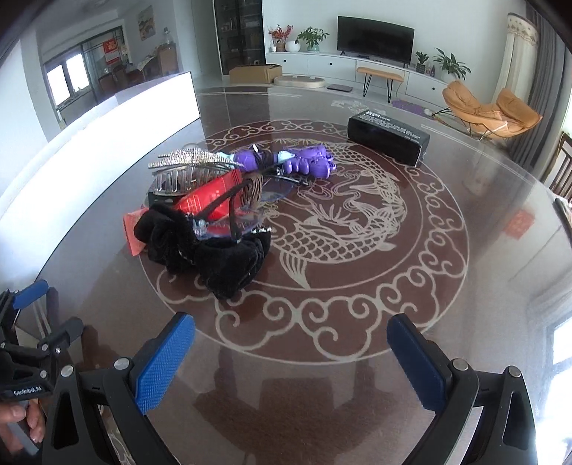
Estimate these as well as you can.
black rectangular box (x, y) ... 388,136
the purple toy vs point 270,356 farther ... the purple toy
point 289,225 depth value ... 0.191 meters
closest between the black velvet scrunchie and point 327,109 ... the black velvet scrunchie
